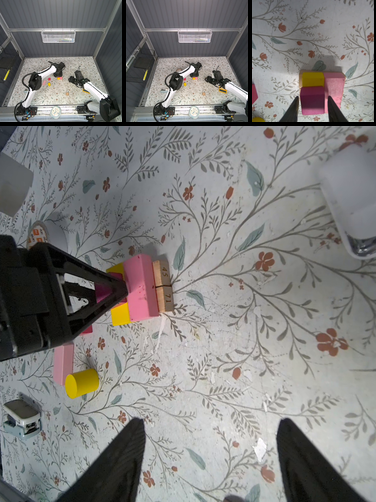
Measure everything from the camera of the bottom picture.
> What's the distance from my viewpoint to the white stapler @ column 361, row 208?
9.1 cm
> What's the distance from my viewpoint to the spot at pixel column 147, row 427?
25.9 cm
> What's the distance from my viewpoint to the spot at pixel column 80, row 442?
35.2 cm
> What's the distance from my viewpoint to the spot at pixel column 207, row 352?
20.4 cm
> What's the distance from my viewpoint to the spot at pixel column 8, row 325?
12.7 cm
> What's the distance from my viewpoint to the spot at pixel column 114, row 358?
29.5 cm
